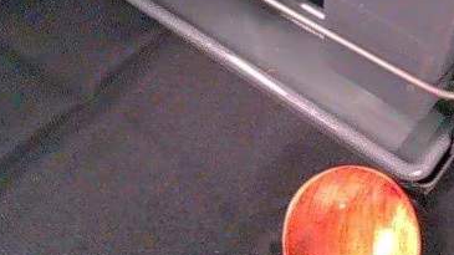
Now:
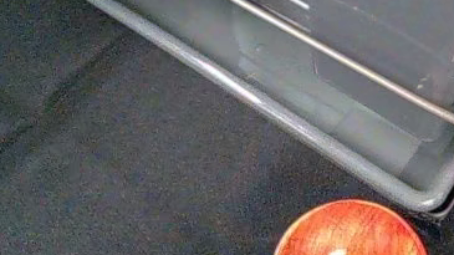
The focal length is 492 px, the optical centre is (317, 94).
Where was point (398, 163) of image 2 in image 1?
[395, 142]
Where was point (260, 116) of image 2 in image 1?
[279, 101]
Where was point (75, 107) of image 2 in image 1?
[120, 92]
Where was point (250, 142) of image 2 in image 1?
[269, 124]
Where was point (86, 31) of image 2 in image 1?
[130, 30]
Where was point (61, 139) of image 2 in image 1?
[108, 118]
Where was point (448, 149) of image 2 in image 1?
[435, 132]
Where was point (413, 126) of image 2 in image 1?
[405, 106]
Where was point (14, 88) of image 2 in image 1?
[68, 75]
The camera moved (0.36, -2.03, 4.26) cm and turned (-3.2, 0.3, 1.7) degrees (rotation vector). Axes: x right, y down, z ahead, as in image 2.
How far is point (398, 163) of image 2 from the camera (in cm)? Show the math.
Match in image 1: (395, 142)
Lens distortion: small
Without the rotation = (395, 142) rotated by (3.2, -0.3, -1.7) degrees = (393, 112)
Disparity in y = 112 - 163 = -51 px
Pixels from centre = 112 - 94 = 18 px
Depth = (focal length * move down - pixels from centre * move ahead) / disparity = (492 * (-2.03) - 18 * 4.26) / (-51) = (-998.76 - 76.68) / (-51) = -1075.44 / (-51) = 21.1 cm
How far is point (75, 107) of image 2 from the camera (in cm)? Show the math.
Match in image 1: (120, 92)
Lens distortion: small
Without the rotation = (120, 92) rotated by (3.2, -0.3, -1.7) degrees = (116, 70)
Disparity in x = 116 - 75 = 41 px
Pixels from centre = 116 - 317 = -201 px
Depth = (focal length * move right - pixels from centre * move ahead) / disparity = (492 * 0.36 - (-201) * 4.26) / 41 = (177.12 - (-856.26)) / 41 = 1033.38 / 41 = 25.2 cm
